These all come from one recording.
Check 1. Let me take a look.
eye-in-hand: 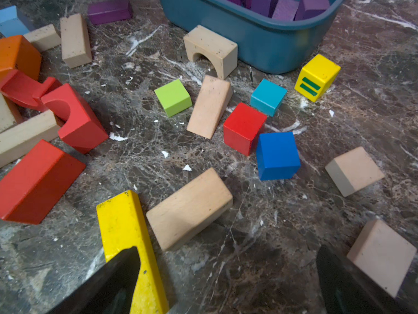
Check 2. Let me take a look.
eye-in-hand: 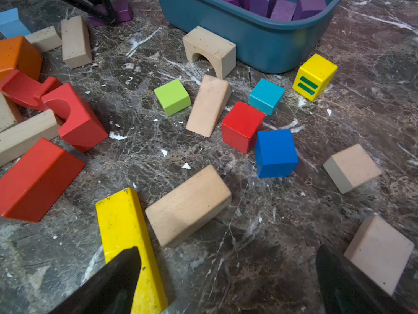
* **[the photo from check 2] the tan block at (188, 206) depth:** 13.8 cm.
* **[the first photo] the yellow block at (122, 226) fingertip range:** 9.7 cm.
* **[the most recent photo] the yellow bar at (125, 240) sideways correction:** Left 7.7 cm.
